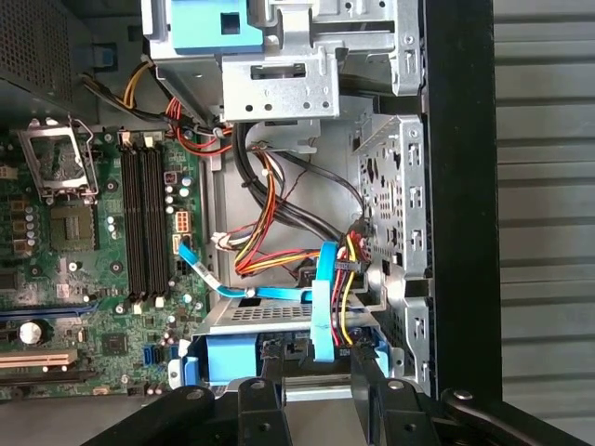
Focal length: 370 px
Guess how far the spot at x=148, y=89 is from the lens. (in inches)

13.5 inches

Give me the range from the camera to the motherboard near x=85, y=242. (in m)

0.337 meters

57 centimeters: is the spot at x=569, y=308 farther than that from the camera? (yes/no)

no

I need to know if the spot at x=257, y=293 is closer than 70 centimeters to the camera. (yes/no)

yes

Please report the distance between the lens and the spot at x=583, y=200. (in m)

0.367 meters

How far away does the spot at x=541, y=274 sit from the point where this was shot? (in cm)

37.0 centimeters

